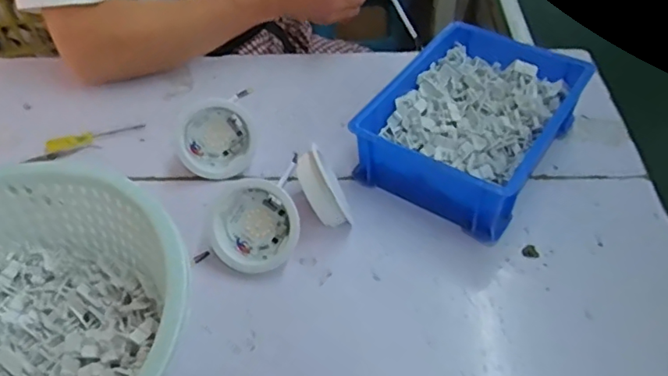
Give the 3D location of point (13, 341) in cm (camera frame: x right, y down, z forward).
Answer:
(-22.2, 10.6, 38.1)

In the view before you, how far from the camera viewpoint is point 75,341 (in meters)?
0.380

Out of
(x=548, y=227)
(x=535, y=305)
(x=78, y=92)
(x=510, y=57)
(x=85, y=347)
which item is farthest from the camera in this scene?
(x=78, y=92)

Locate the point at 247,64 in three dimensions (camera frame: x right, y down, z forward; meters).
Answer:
(-0.100, -0.143, 0.637)

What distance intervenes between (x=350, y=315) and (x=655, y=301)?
226 millimetres

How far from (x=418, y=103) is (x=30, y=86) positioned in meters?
0.438

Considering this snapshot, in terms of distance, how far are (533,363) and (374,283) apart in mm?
127

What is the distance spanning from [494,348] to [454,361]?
0.101 ft

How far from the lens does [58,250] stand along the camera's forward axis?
1.378 ft

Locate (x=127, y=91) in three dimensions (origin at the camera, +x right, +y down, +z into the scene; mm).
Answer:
(-229, -107, 610)

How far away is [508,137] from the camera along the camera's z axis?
1.563 feet

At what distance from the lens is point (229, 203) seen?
0.441 metres

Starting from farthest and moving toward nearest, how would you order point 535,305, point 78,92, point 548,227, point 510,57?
point 78,92 > point 510,57 > point 548,227 > point 535,305

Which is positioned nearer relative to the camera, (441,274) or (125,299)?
(125,299)

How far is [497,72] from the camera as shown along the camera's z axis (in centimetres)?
53.8

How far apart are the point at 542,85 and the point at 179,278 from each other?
0.378m

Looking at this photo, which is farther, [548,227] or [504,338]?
[548,227]

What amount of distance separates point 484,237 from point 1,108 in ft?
1.748

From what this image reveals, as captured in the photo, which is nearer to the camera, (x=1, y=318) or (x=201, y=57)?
(x=1, y=318)

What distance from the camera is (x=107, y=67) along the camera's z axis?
1.973ft

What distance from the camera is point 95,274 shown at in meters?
0.409

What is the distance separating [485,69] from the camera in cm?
54.1

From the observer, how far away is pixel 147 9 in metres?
0.576
